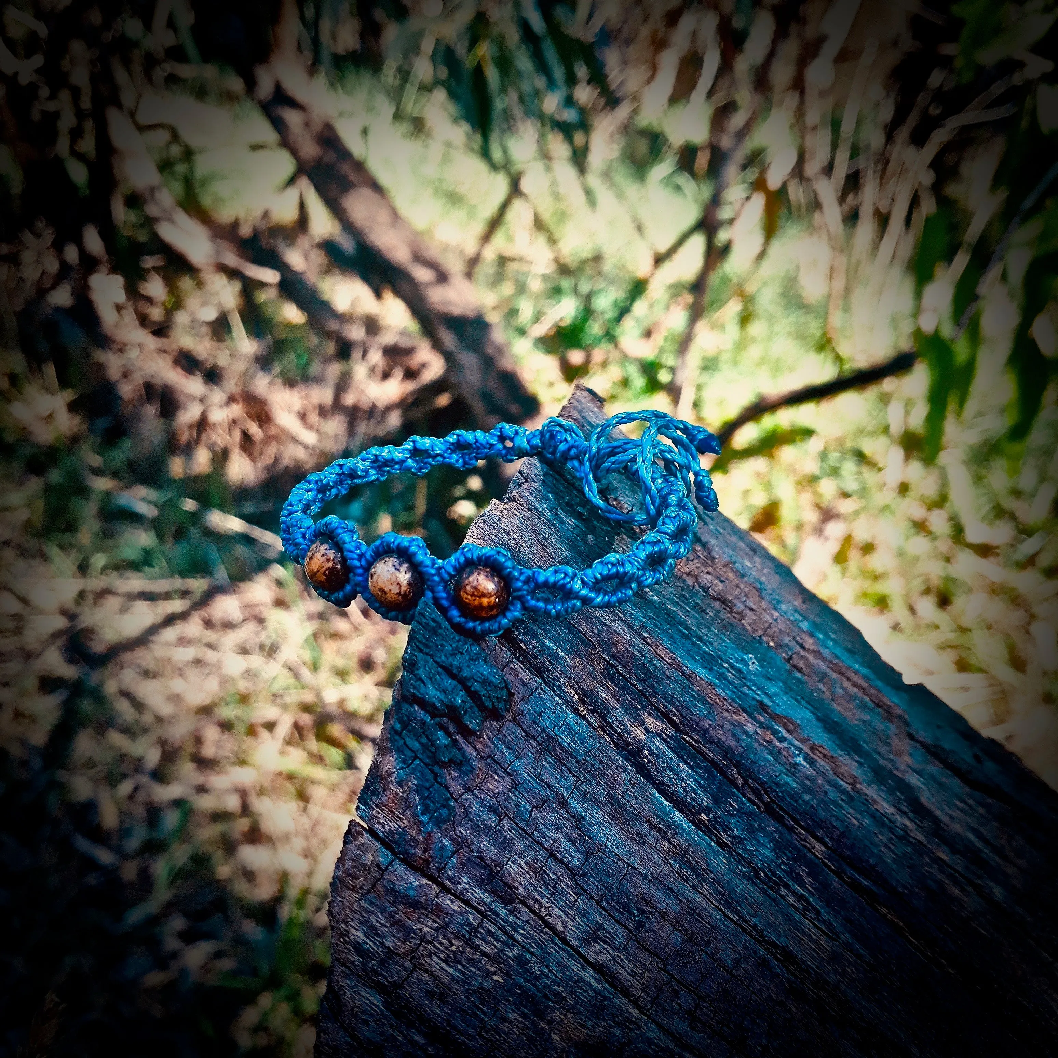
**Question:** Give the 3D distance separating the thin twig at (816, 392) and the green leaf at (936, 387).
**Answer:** About 6.0 centimeters.

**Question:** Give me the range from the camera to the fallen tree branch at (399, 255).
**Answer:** About 44.3 centimeters.

